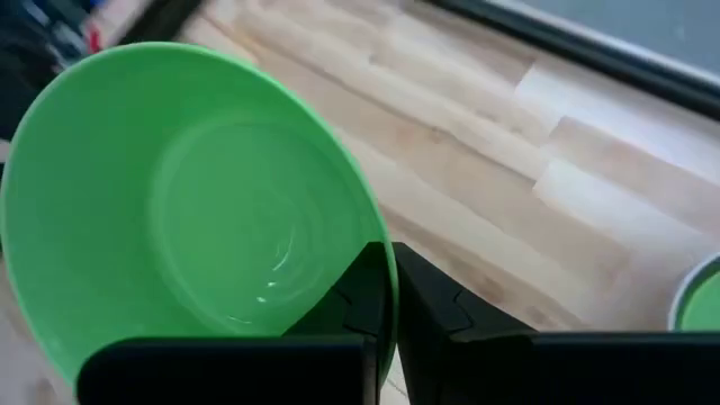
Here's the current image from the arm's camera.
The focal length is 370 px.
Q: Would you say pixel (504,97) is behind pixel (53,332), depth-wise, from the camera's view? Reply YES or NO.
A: YES
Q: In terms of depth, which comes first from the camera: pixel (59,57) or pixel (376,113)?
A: It looks like pixel (376,113) is nearer.
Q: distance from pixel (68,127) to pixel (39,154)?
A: approx 0.4 inches
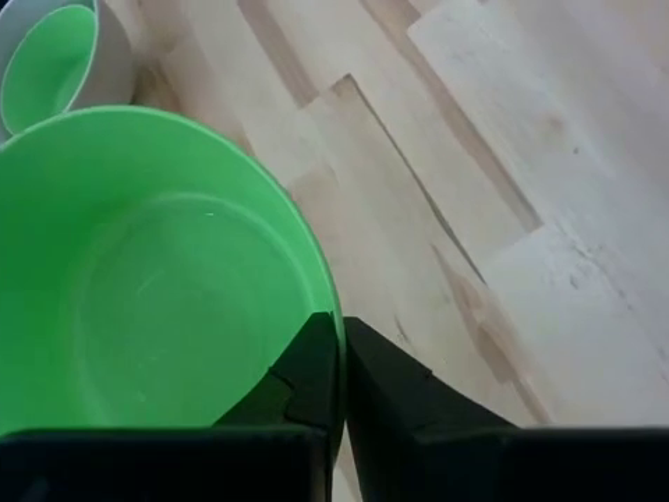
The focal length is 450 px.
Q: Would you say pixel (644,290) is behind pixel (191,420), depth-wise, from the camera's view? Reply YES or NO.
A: YES
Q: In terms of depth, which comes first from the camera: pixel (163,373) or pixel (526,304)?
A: It looks like pixel (163,373) is nearer.
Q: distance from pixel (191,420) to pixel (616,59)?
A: approx 11.0 inches
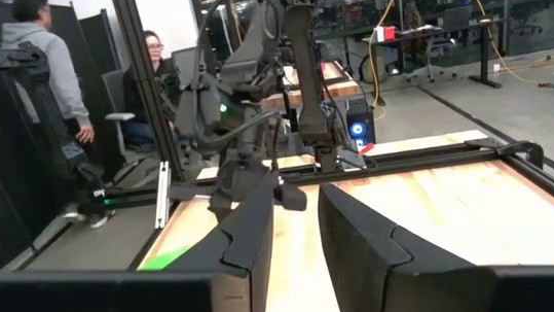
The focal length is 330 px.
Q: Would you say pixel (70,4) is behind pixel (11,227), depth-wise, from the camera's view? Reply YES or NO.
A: YES
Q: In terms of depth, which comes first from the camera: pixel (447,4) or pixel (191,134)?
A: It looks like pixel (191,134) is nearer.
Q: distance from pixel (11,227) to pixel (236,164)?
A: approx 101.0 inches
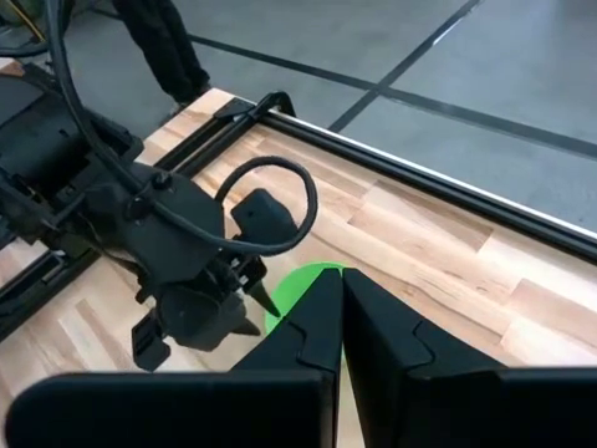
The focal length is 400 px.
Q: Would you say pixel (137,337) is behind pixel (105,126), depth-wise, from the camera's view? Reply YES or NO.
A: YES
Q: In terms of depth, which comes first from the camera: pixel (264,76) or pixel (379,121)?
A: It looks like pixel (379,121) is nearer.
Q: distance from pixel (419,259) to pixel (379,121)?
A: approx 64.3 inches
